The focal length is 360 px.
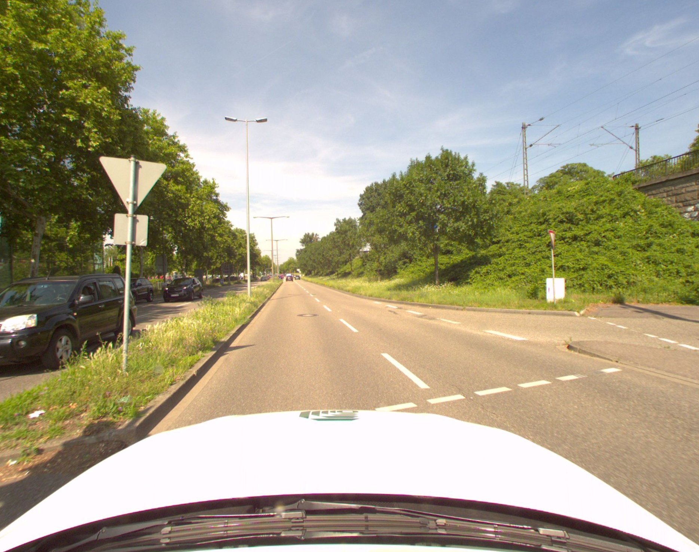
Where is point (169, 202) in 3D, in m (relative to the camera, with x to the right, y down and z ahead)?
(-16.01, -6.42, 30.83)

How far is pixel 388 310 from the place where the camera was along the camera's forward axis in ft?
49.3

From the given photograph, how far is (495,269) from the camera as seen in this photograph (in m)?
21.9

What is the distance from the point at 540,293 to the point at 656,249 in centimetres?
649

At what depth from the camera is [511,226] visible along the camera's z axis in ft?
88.7

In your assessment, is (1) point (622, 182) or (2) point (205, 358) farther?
(1) point (622, 182)

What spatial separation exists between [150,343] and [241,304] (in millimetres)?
8412

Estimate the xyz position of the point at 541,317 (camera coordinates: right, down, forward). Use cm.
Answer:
(612, 132, 1219)

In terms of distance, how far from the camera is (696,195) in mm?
21008

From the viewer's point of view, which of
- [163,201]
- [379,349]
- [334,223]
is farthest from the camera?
[334,223]

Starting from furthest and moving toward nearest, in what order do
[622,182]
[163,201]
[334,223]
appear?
1. [334,223]
2. [163,201]
3. [622,182]

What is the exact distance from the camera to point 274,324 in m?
10.9

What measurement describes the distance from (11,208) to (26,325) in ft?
65.3

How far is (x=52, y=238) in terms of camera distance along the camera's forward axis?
2286cm

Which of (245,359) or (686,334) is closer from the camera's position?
(245,359)

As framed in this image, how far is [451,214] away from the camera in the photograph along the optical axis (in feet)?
67.3

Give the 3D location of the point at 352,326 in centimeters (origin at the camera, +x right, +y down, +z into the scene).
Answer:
(5, 141, 1022)

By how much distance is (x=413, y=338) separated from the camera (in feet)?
27.5

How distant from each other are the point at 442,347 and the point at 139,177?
19.7 feet

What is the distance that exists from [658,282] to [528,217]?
454 inches

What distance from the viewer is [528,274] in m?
18.5

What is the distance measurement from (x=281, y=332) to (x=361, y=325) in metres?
2.46

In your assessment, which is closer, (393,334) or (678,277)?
(393,334)
